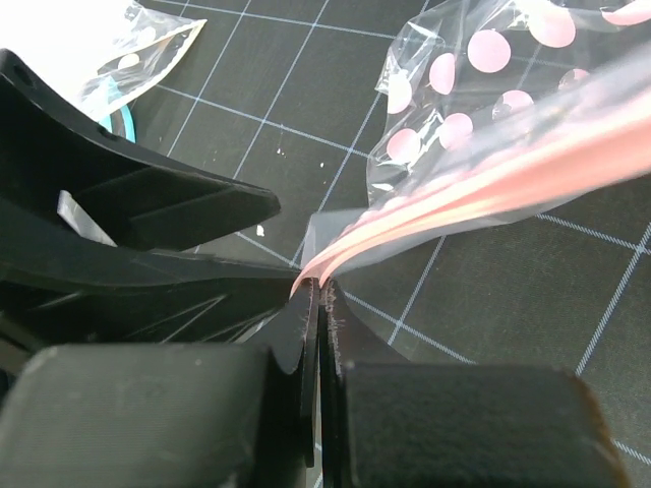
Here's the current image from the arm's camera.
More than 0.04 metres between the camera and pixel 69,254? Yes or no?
Yes

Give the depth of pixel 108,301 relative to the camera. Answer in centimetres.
Approximately 12 centimetres

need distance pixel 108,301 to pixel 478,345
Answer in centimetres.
Approximately 22 centimetres

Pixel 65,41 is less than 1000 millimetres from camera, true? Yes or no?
Yes

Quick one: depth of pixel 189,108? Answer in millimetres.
Approximately 440 millimetres

